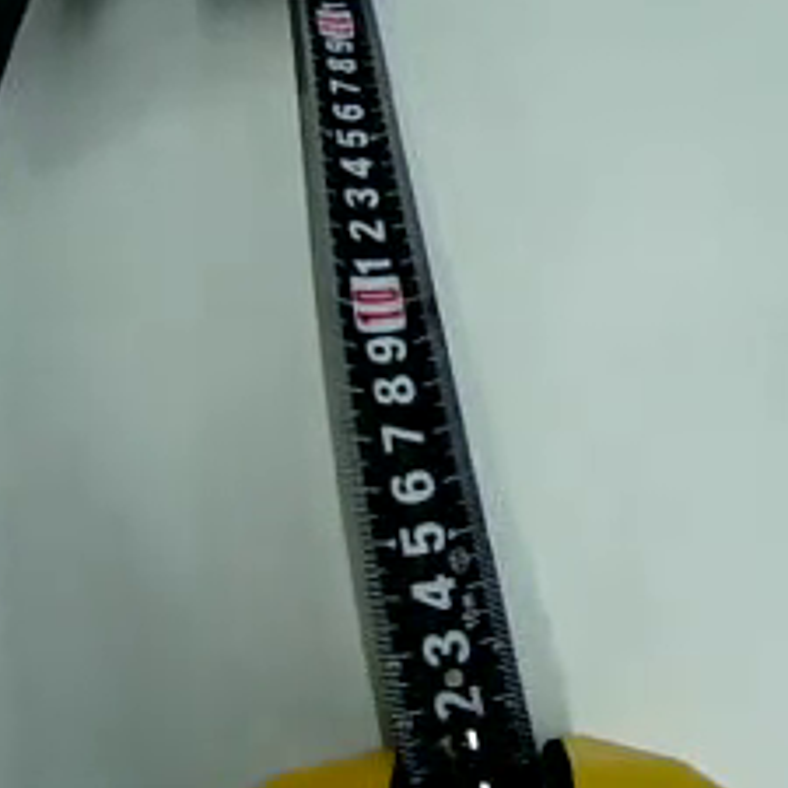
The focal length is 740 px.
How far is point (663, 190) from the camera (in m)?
0.17
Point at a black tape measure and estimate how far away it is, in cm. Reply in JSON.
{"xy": [443, 646], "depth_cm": 12.2}
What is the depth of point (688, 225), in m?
0.17
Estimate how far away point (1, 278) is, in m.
0.18
